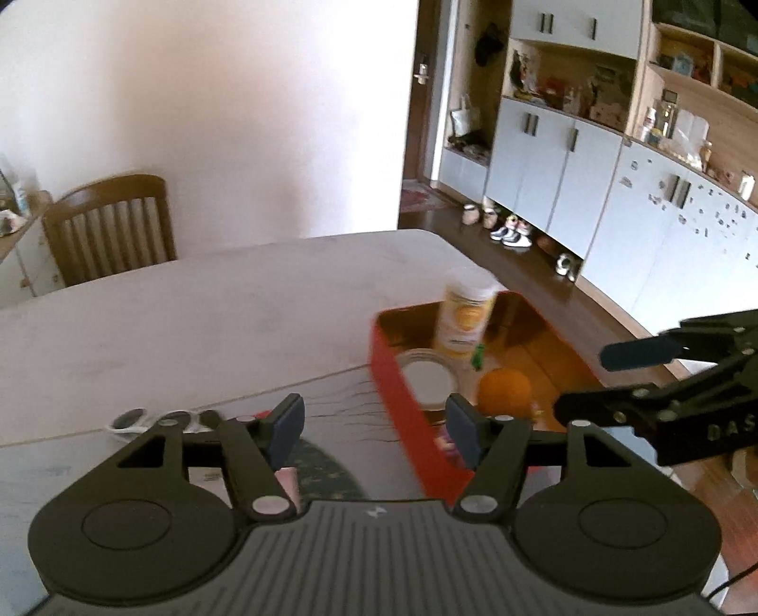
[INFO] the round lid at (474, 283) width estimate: 4.5 centimetres
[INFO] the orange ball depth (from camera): 28.6 centimetres
